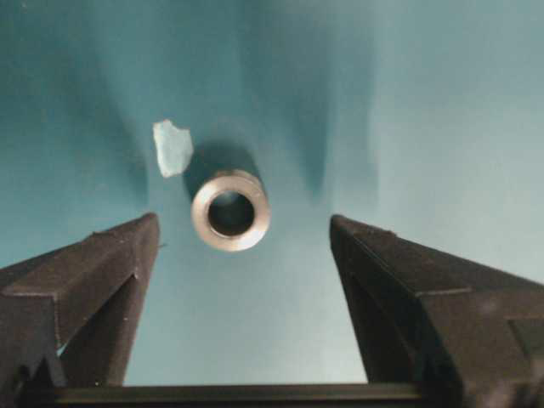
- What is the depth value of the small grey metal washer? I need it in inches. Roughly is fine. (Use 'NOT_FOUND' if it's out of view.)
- About 7 in.
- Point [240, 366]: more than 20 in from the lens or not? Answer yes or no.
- No.
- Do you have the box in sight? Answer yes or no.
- No.
